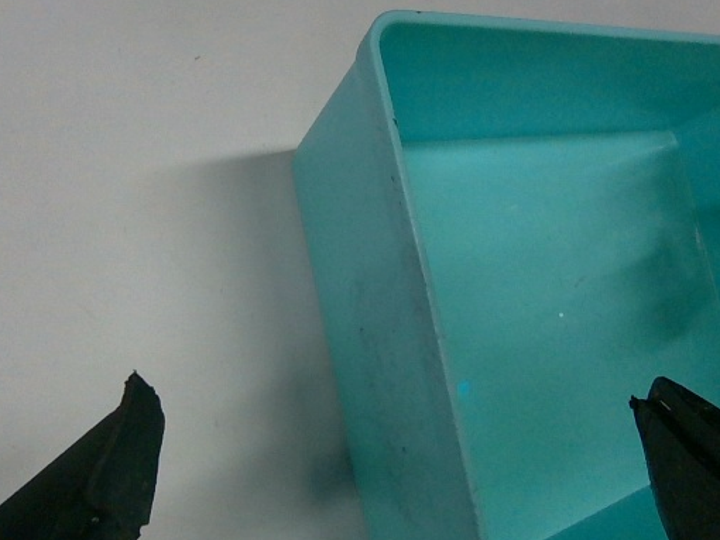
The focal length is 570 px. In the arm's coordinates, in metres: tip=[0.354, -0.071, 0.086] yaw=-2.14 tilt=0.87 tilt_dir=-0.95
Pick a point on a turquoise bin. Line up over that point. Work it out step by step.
Turquoise bin: at (531, 244)
Spot straight below the gripper: (231, 420)
Error right in the picture ≈ 0.168 m
Error up in the picture ≈ 0.096 m
Picture right, in the arm's axes = (cos(yaw), sin(yaw)) = (cos(-2.14), sin(-2.14)) = (-0.539, -0.842)
Picture up, in the arm's axes = (-sin(yaw), cos(yaw)) = (0.842, -0.539)
Move = error right · picture right + error up · picture up = 0.168 · (-0.539, -0.842) + 0.096 · (0.842, -0.539) = (-0.010, -0.193) m
New position = tip + move = (0.354, -0.071) + (-0.010, -0.193) = (0.344, -0.264) m
Length of the move = √((-0.010)² + (-0.193)²) = 0.193 m
Lined up before moving (within 0.02 m)? 0.193 ≥ 0.02, so no
